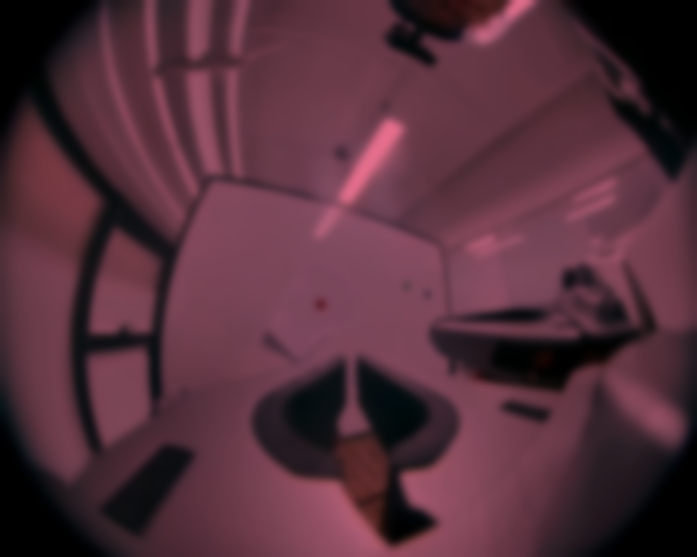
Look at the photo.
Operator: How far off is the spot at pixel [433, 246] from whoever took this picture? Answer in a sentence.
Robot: The spot at pixel [433, 246] has a depth from the camera of 85 centimeters.
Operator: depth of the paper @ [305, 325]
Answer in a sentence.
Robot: From the lens, the paper @ [305, 325] is about 48 centimeters away.
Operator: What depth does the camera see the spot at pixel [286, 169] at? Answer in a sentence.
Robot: Along the camera's viewing axis, the spot at pixel [286, 169] is 205 centimeters out.
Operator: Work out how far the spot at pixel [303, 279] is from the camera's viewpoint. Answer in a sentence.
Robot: The spot at pixel [303, 279] appears at a camera distance of 51 centimeters.
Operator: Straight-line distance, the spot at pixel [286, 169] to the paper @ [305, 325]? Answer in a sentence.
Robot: The actual distance between the spot at pixel [286, 169] and the paper @ [305, 325] is close to 245 centimeters.
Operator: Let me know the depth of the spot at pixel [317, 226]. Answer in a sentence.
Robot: The depth of the spot at pixel [317, 226] is 58 centimeters.
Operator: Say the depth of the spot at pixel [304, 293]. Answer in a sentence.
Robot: The photo places the spot at pixel [304, 293] at a depth of 50 centimeters.
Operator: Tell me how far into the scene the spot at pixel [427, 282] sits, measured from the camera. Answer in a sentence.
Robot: The spot at pixel [427, 282] has a depth from the camera of 75 centimeters.
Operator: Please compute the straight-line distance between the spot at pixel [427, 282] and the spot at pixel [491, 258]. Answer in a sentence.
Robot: Taking depth into account, the spot at pixel [427, 282] and the spot at pixel [491, 258] are 180 centimeters apart.
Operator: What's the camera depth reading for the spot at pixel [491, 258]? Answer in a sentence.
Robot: The camera is separated from the spot at pixel [491, 258] by 174 centimeters.
